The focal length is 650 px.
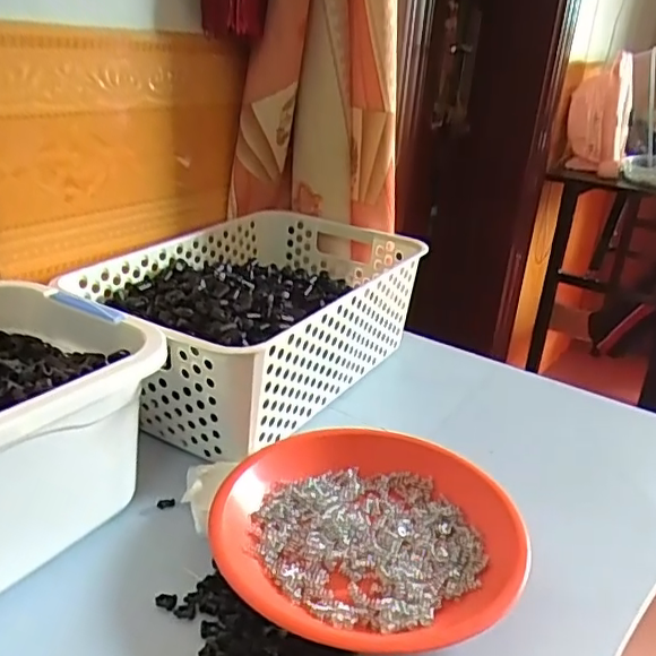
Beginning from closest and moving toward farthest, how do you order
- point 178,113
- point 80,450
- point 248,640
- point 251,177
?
1. point 248,640
2. point 80,450
3. point 178,113
4. point 251,177

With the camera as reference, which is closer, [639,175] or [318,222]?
[318,222]

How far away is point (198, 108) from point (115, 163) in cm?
10.1

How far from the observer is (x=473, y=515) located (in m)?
0.437

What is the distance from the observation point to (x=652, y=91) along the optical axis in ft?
5.033

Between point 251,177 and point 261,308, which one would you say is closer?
point 261,308

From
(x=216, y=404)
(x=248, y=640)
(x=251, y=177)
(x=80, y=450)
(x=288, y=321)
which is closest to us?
(x=248, y=640)

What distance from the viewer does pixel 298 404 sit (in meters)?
0.519

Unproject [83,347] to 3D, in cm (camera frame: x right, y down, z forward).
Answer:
(-17.4, 1.4, 46.0)

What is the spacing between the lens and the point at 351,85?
0.643m

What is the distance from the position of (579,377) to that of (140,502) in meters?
1.769

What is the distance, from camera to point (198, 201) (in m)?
0.647

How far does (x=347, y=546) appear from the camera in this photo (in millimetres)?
411

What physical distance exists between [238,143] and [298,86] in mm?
84

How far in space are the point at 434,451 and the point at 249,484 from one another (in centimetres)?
13.9

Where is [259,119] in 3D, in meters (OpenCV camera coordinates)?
(-0.068, -0.206, 0.639)

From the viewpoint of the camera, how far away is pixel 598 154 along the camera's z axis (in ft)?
4.857

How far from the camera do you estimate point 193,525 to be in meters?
0.430

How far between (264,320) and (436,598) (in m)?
0.250

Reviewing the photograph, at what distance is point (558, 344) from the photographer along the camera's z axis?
1.896 meters

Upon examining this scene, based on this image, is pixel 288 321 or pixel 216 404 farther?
pixel 288 321

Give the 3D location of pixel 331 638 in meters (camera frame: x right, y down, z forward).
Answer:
(0.002, 0.160, 0.333)

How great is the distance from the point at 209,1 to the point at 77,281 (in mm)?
272
